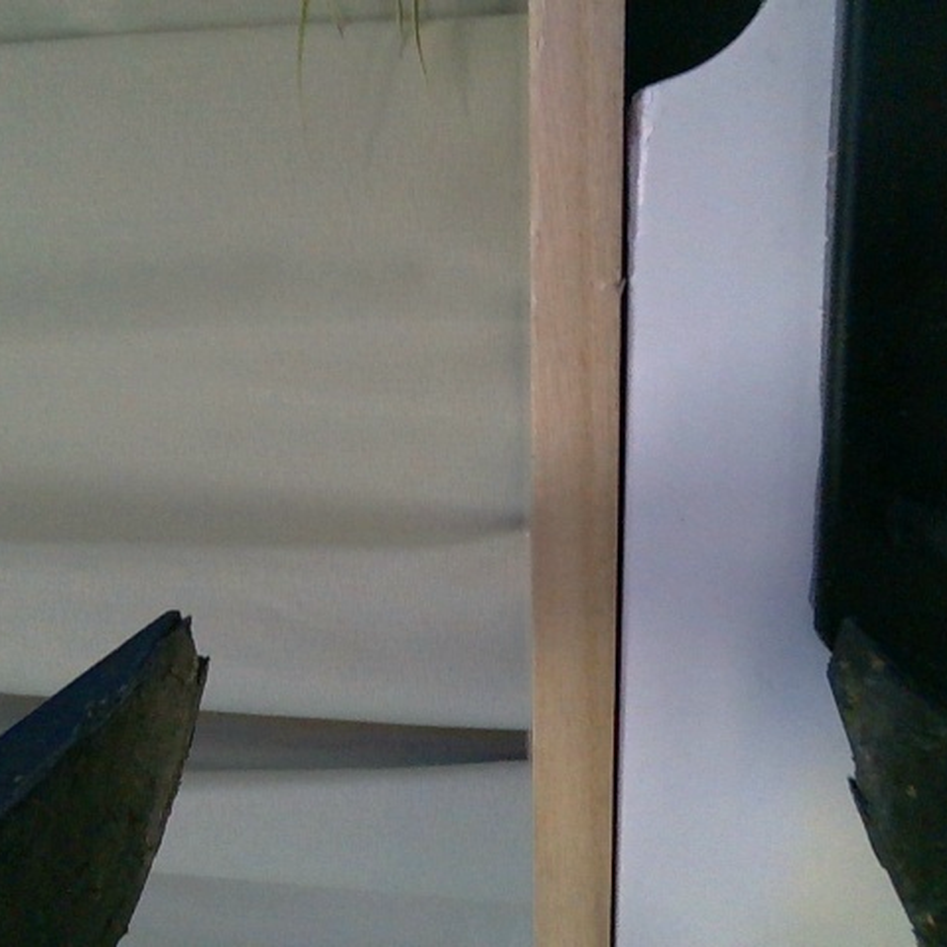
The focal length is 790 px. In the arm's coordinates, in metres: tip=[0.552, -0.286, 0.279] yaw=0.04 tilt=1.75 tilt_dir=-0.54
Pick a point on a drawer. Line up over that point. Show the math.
Drawer: at (723, 513)
Going straight down, the gripper lands at: (600, 631)
Error right in the image: about 0.001 m
Error up in the image: about -0.015 m (measured parallel to the ground, though from here the point appears above the landing spot)
Image right, in the arm's axes = (cos(yaw), sin(yaw)) = (cos(0.04), sin(0.04)) = (0.999, 0.040)
Image up, in the arm's axes = (-sin(yaw), cos(yaw)) = (-0.040, 0.999)
Move = error right * image right + error up * image up = 0.001 * (0.999, 0.040) + (-0.015) * (-0.040, 0.999) = (0.002, -0.015) m
Goal = tip + move = (0.552, -0.286) + (0.002, -0.015) = (0.554, -0.301) m
Length of the move = sqrt(0.002^2 + (-0.015)^2) = 0.015 m
Lined up before moving (within 0.02 m)? 0.015 < 0.02, so yes
